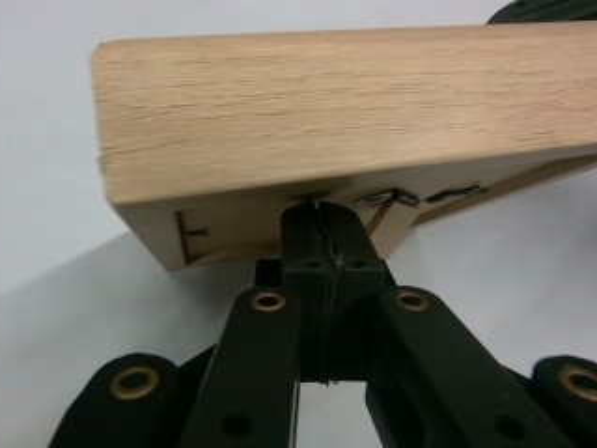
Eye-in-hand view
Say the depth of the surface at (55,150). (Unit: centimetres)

About 19.3 centimetres.

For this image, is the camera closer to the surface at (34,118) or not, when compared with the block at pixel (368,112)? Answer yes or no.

No.

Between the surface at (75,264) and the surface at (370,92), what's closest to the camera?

The surface at (370,92).

